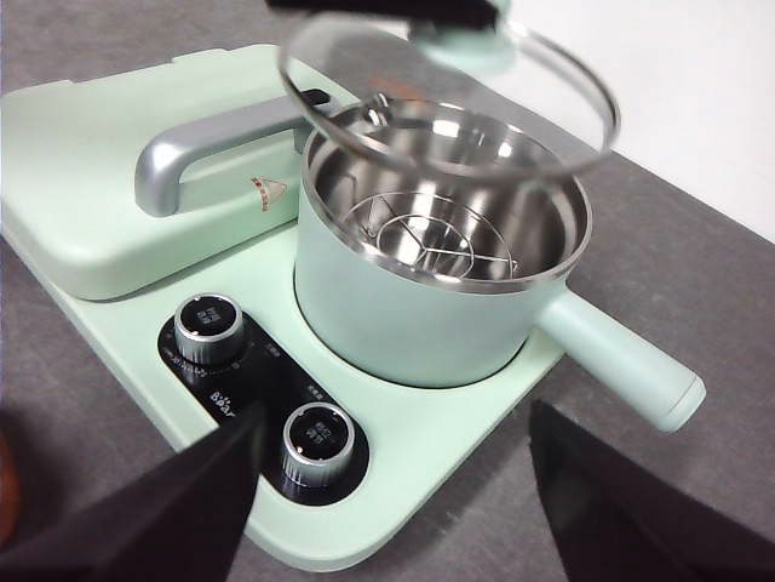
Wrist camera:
the griddle cover seen at <109, 182> L/R of the gripper:
left
in-plane offset from the gripper's centerline to the small red-and-white triangular sticker seen at <268, 189> (inches):
3.2 left; 0.3 up
side offset from the fingertips to the small steamer seen at <423, 292> (inches):
0.4 right
fingertip plane to the griddle cover seen at <109, 182> (inches):
8.2
axial distance tip to the small steamer seen at <423, 292> (inches):
4.9
